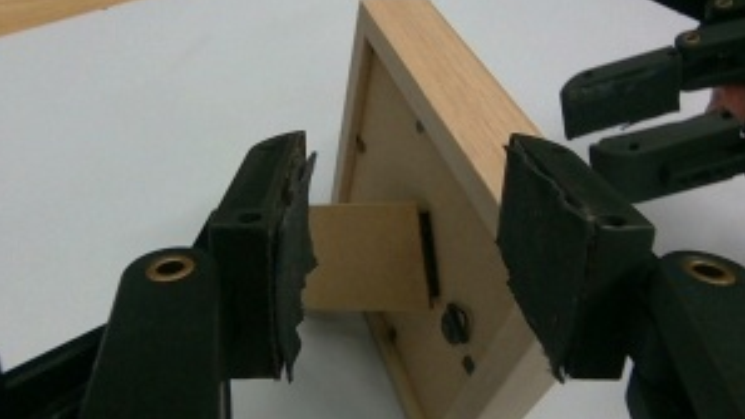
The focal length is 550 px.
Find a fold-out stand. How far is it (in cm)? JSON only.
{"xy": [364, 259], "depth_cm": 18.2}
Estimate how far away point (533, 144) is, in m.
0.09
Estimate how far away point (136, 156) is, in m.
0.28
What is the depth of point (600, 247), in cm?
6.9
